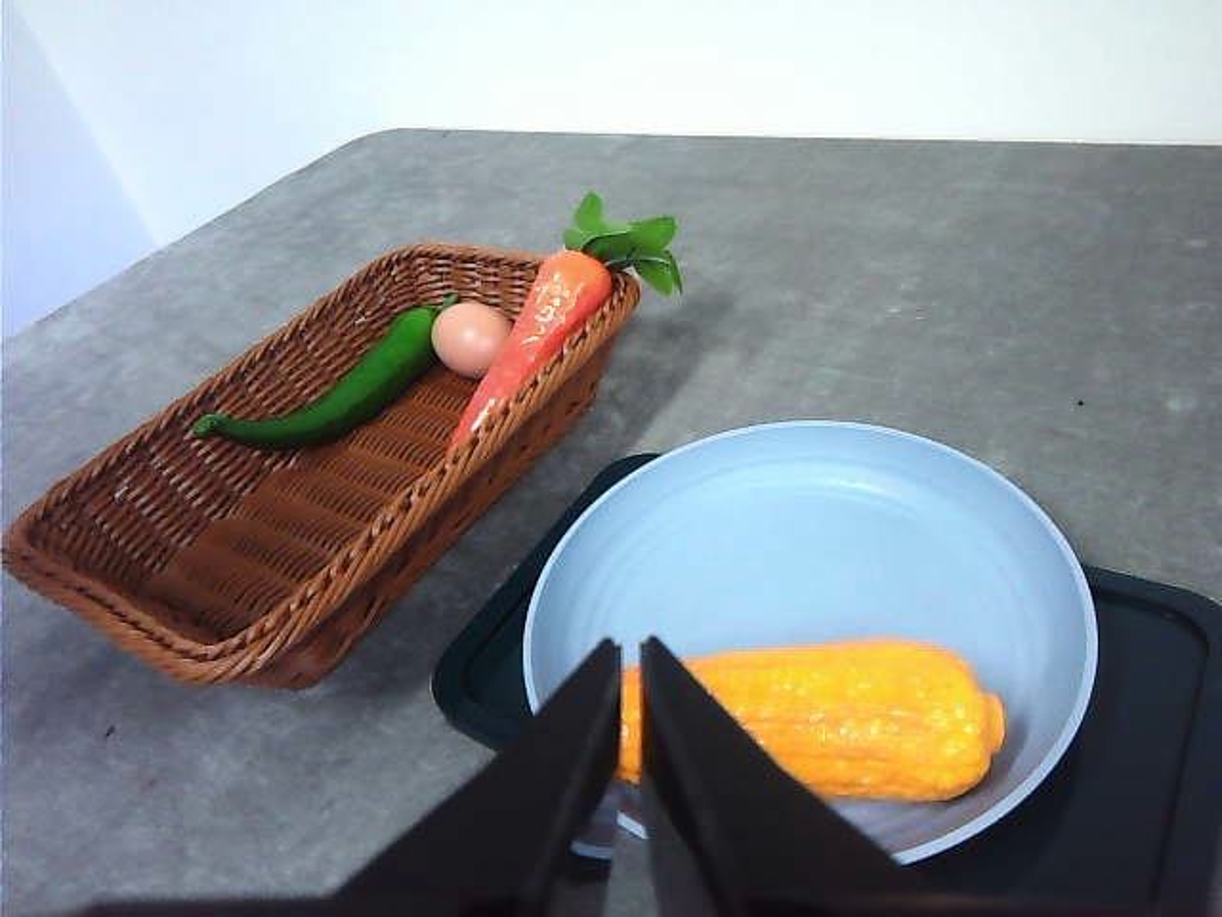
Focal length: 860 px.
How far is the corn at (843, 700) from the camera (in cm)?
25.0
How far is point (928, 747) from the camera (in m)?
0.247
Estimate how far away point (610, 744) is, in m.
0.097
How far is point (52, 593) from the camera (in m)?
0.357
